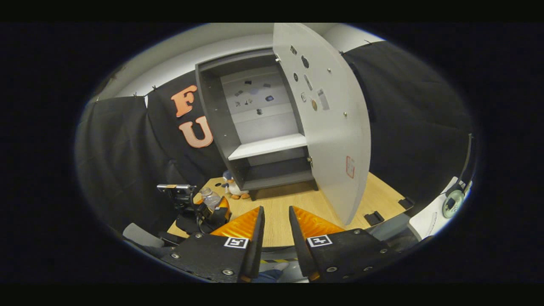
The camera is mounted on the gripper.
**Question:** From the camera's point of view, is point 253,112 or point 222,72 farther away? Format: JSON
**Answer:** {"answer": "point 253,112"}

**Question:** In terms of distance from the camera, does point 160,150 exceed point 348,166? Format: JSON
**Answer:** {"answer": true}

**Question:** Give an estimate of the distance between point 348,166 and point 160,150. Report lengths in centimeters. Format: JSON
**Answer:** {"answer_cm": 133.6}

**Question:** How far do you reckon point 253,112 is from point 280,158? Report lengths in centimeters. Format: JSON
**Answer:** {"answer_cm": 43.7}

**Question:** What's the distance from my viewpoint to point 280,54? Report lengths in centimeters. Format: JSON
**Answer:** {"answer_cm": 38.8}

**Question:** What's the distance to point 280,158 from the camera position? Report lengths in centimeters. Format: JSON
**Answer:** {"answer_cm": 103.0}

**Question:** What's the camera's distance to point 292,177? Report lengths in centimeters. Format: JSON
**Answer:** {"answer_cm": 71.0}

**Question:** Find the distance between point 292,177 and point 222,72. Report lengths in centimeters. Format: JSON
**Answer:** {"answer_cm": 79.5}

